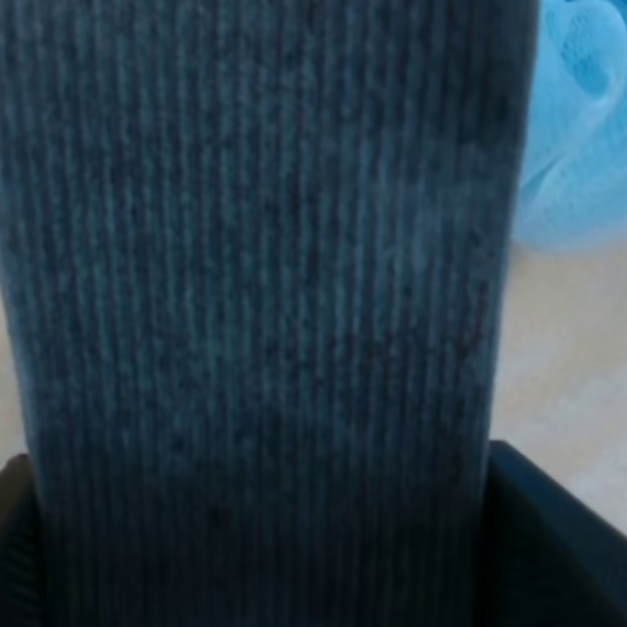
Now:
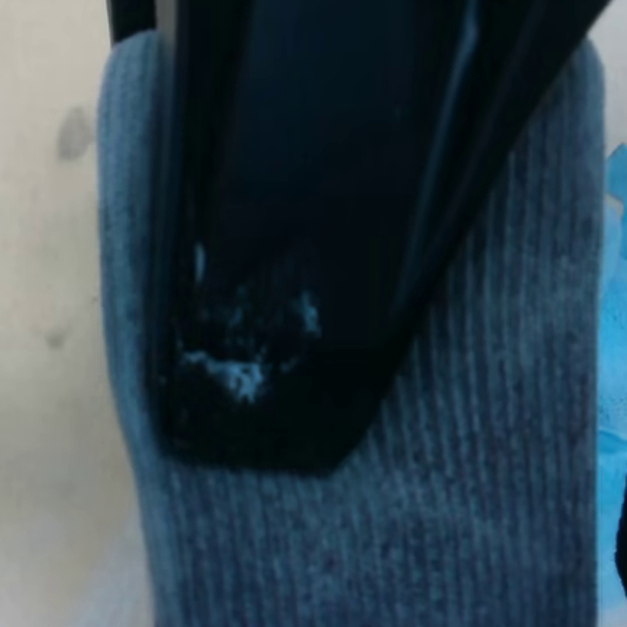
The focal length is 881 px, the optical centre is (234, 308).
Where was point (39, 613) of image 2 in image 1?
out of view
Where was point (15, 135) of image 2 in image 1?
out of view
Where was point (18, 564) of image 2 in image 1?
out of view
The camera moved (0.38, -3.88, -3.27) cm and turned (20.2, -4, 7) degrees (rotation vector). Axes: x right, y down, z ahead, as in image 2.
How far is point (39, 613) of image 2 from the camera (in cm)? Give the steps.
Same point in image 1: out of view, so can't triangulate
Depth by eye ~ 37.4 cm
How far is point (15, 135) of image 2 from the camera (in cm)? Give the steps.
Same point in image 1: out of view, so can't triangulate
Depth by eye ~ 40.6 cm
